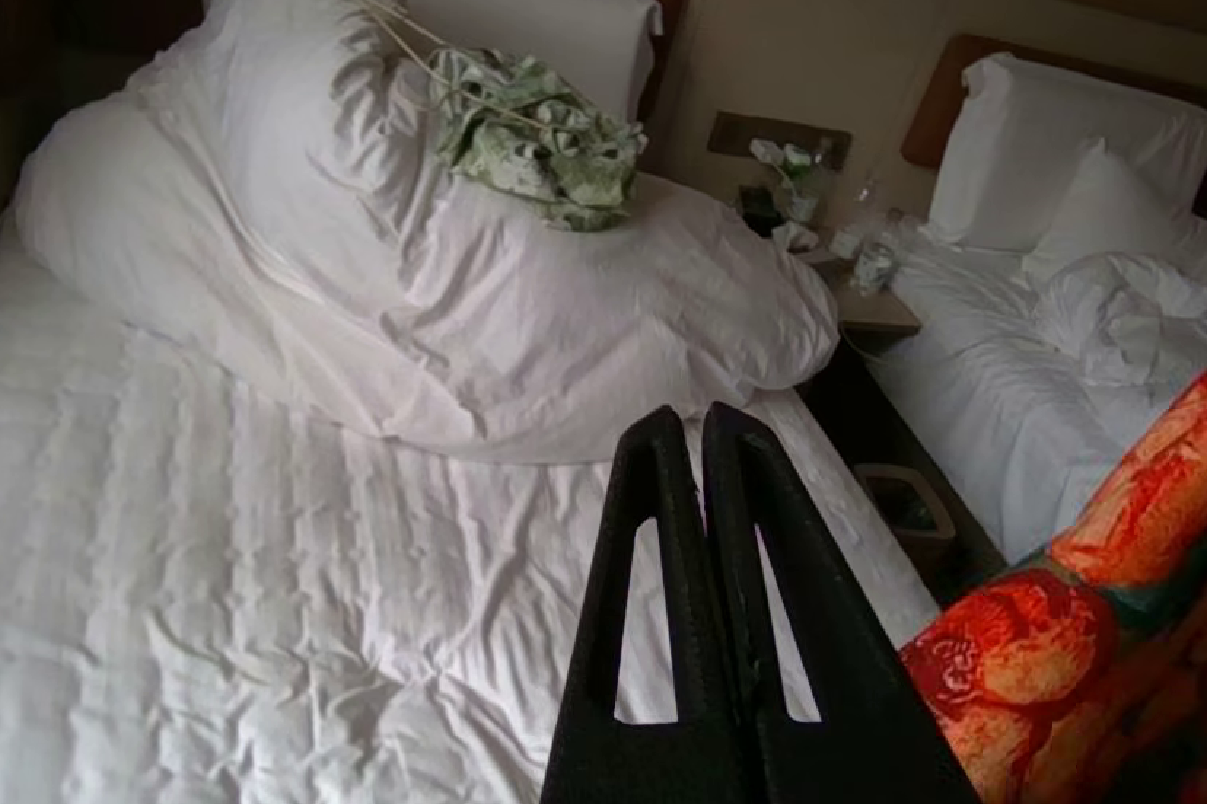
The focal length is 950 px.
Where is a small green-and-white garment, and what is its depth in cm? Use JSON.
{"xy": [560, 163], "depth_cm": 112.8}
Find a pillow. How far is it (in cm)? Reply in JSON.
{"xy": [1040, 108], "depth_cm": 209.6}
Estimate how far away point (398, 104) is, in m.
1.107
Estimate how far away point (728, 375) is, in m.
1.301
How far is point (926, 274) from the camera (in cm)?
203.7
